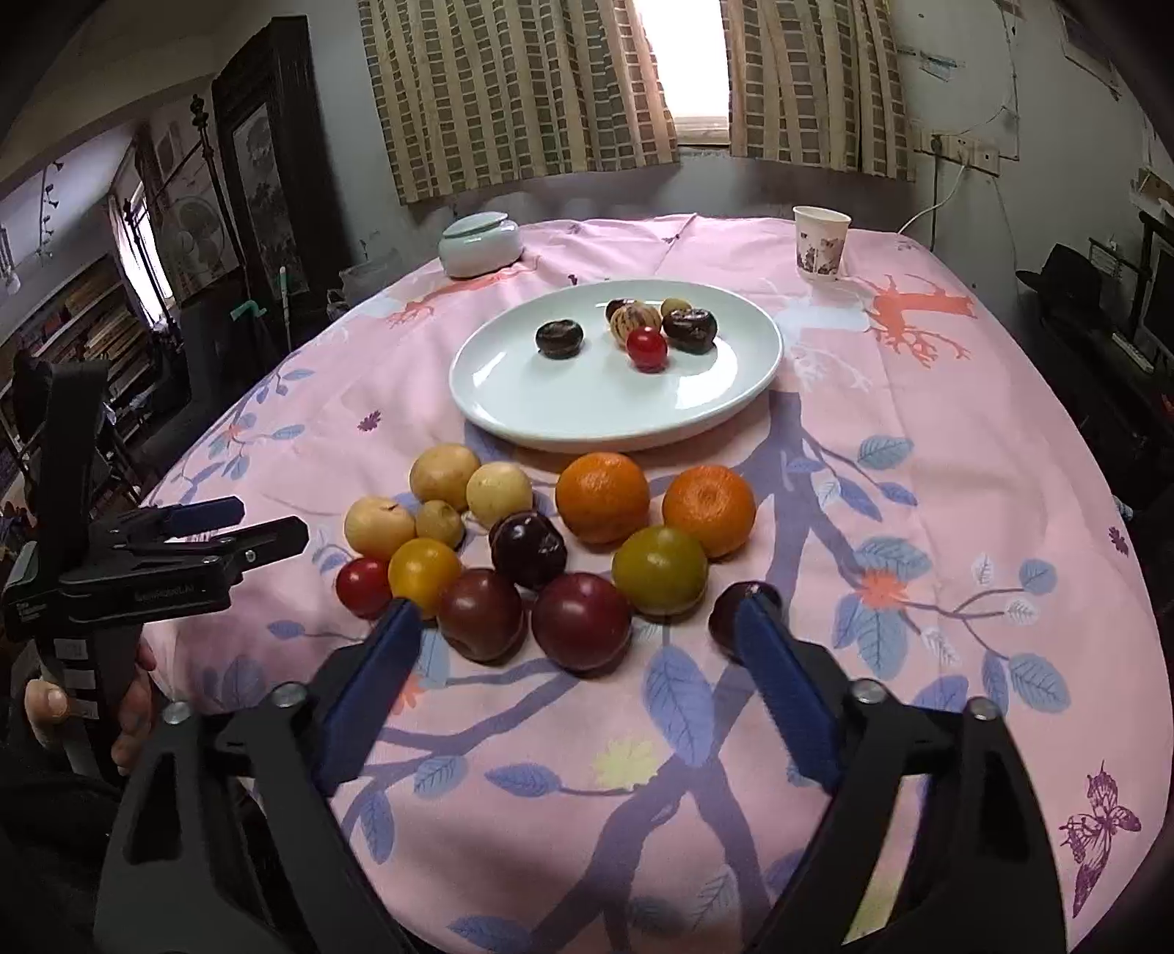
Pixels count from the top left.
> In the camera image, is it false that the dark cherry at pixel x=560, y=339 isn't on the paper cup's left?
yes
> If the photo were flipped upside down, which of the dark red round fruit at pixel x=580, y=621 or the paper cup would end up nearer the top edge?
the dark red round fruit
> If this image were split down the middle into two tiles, which tile would lack the paper cup, right or left?
left
> Under the convention that brightness falls off with distance from the lens in a depth image, which object shows up more dimly, the dark red round fruit at pixel x=580, y=621 or the dark cherry at pixel x=560, y=339?
the dark cherry
